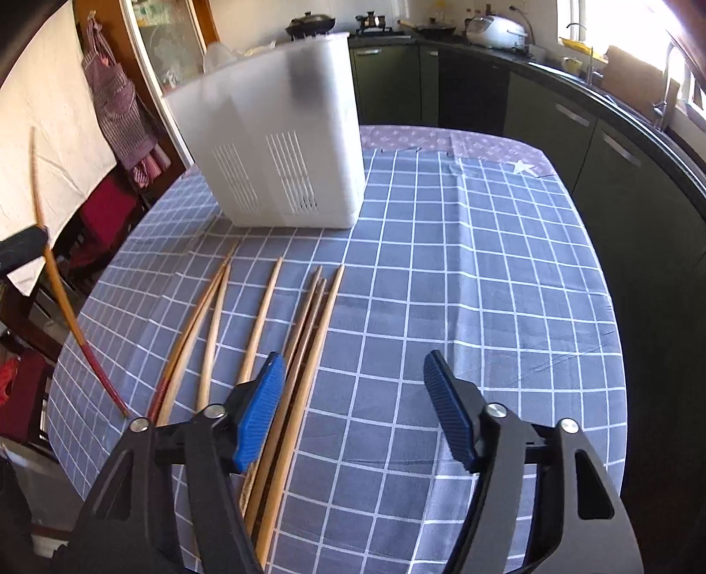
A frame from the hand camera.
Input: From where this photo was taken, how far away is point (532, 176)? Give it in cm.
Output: 25.2 centimeters
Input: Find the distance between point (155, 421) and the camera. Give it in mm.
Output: 149 millimeters
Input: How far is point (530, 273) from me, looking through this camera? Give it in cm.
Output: 18.0 centimeters
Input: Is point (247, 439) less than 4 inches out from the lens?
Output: Yes
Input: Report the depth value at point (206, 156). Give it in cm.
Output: 18.1 centimeters
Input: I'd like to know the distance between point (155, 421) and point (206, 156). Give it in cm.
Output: 21.3 centimeters
